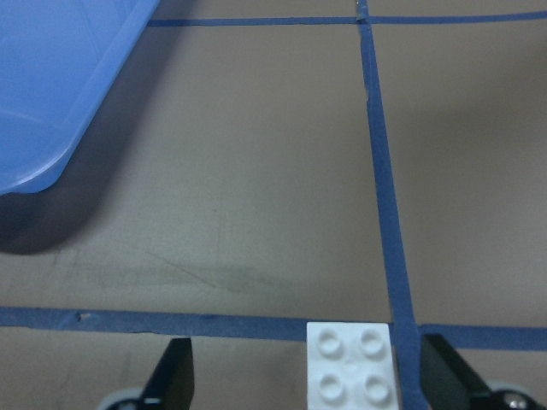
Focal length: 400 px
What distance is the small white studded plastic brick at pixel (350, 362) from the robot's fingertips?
0.8 in

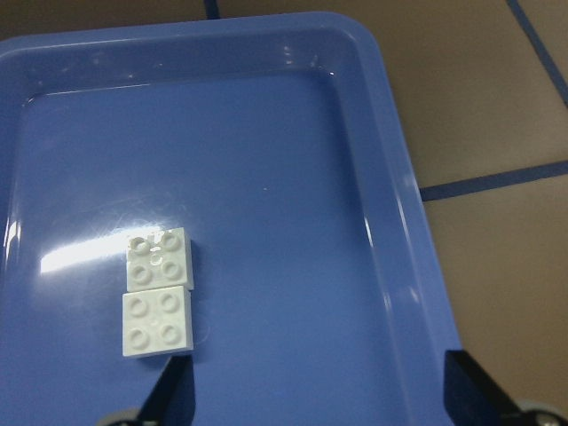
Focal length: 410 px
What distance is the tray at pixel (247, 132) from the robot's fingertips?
6.6 in

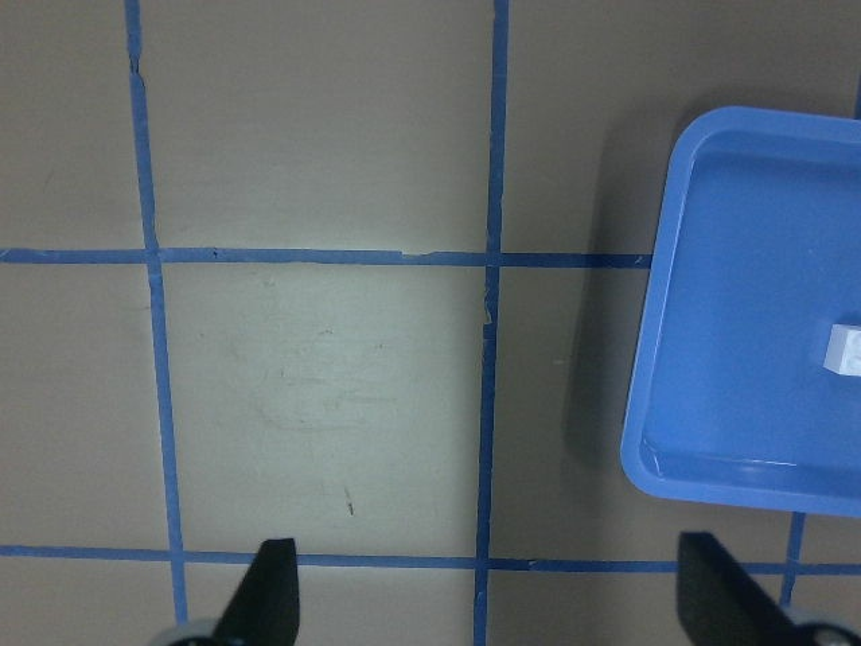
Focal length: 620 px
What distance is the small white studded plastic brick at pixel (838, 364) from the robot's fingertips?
15.3 in

